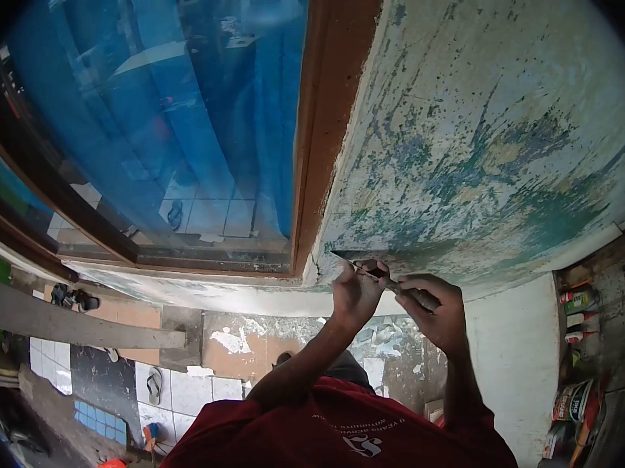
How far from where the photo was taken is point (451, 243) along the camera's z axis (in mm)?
379

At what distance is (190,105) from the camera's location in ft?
4.710

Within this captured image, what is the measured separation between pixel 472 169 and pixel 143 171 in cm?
223.3

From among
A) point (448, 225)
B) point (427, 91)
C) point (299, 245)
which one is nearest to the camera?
point (427, 91)

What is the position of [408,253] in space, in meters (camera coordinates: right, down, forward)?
(0.182, 0.037, 0.429)

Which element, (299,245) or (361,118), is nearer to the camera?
(361,118)

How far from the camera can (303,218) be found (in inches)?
13.48

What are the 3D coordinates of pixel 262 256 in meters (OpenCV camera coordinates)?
(-0.130, 0.059, 0.616)

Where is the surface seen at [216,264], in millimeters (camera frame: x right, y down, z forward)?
(-255, 80, 601)

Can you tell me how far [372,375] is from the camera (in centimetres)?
128.6

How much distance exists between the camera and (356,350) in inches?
53.19

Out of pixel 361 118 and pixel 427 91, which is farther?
pixel 361 118

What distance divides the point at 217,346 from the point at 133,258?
950 mm

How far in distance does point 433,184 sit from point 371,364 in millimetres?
1411

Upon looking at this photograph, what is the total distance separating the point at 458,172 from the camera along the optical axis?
213 millimetres

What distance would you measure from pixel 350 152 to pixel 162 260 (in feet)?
2.039

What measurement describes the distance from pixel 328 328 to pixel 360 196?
22.8 centimetres

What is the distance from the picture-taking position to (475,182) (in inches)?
8.83

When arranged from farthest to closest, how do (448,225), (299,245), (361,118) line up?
(299,245)
(448,225)
(361,118)

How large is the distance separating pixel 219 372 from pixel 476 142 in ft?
5.189

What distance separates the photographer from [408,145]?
188 mm

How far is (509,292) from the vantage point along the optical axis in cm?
94.8
